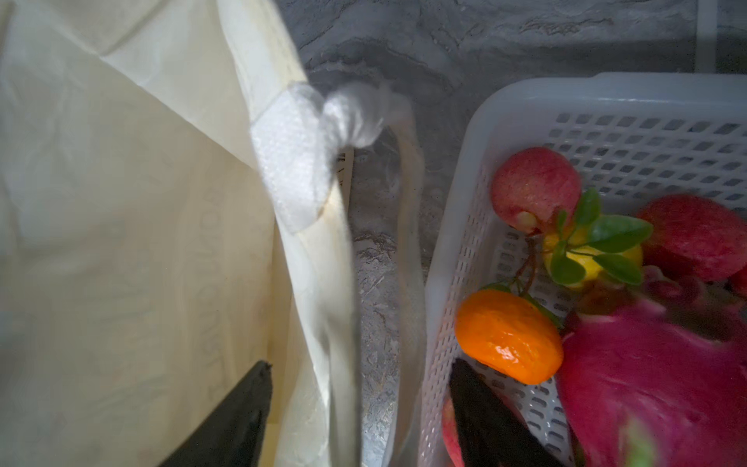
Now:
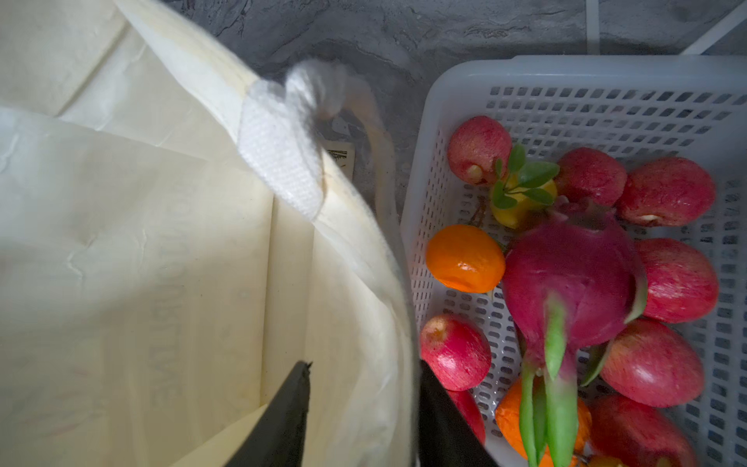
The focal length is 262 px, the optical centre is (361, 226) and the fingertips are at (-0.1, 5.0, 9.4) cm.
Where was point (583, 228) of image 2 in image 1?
[692, 333]
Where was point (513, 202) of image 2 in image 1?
[579, 270]
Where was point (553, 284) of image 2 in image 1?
[637, 407]
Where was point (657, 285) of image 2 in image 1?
out of view
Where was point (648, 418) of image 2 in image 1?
out of view
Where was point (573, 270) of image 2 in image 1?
[673, 396]
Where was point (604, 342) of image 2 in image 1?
out of view
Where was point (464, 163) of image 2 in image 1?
[513, 208]
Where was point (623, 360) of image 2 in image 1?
out of view
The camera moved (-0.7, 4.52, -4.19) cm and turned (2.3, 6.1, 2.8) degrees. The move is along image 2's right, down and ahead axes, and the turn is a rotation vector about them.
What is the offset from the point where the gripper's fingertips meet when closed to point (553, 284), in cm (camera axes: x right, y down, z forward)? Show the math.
Match in image 1: (637, 407)
Lens distortion: small
Without the rotation = (637, 407) rotated by (-2.3, -6.1, -2.8) degrees = (598, 392)
Disparity in y = 392 - 284 = 108 px
Pixels from centre = 392 - 226 = 166 px
Depth = (focal length · move down - pixels from centre · move ahead) / disparity = (262 · 4.52 - 166 · (-4.19)) / 108 = (1184.24 - (-695.54)) / 108 = 1879.78 / 108 = 17.4 cm
Right of the camera ≈ 12.8 cm
Down from the camera ≈ 3.6 cm
From the fingertips = (right, down, depth) - fingertips = (12.8, 3.6, 17.4) - (-0.1, 5.0, 9.4) = (12.9, -1.4, 8.0) cm
Between the fingers? no
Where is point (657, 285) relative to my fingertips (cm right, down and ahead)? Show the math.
Match in image 1: out of view, so can't triangulate
Depth ≈ 19.5 cm
Right of the camera ≈ 22.1 cm
Down from the camera ≈ 4.1 cm
From the fingertips = (right, down, depth) - fingertips = (22.1, 4.1, 19.5) - (-0.1, 5.0, 9.4) = (22.2, -0.9, 10.1) cm
Between the fingers? no
